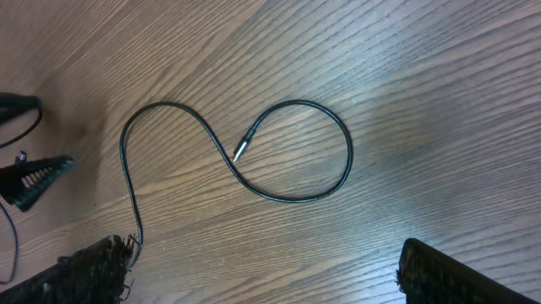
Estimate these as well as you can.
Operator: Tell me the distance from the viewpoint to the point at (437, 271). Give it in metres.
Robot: 0.075 metres.
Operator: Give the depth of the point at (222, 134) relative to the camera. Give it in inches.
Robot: 12.8 inches.
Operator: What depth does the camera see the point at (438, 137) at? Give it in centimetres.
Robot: 24.5 centimetres.
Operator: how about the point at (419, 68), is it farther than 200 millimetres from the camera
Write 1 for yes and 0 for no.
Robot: 1
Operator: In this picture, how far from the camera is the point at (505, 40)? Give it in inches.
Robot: 8.5 inches.
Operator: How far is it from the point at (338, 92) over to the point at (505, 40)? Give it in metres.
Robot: 0.134 metres.
